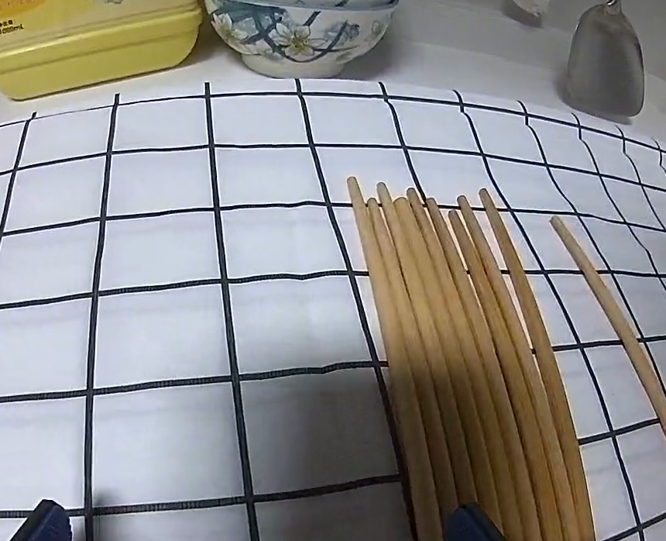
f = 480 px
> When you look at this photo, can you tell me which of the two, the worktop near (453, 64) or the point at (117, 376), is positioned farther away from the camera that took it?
worktop near (453, 64)
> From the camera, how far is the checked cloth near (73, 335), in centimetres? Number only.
14.3
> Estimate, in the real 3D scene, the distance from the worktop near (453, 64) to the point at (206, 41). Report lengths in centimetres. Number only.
18.7
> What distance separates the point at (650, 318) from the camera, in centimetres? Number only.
20.4
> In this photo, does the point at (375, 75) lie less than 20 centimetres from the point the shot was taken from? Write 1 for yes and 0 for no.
0
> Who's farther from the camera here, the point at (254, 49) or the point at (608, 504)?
point at (254, 49)
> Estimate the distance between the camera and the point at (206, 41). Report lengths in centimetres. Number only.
30.7
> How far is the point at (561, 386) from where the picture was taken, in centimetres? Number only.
16.2
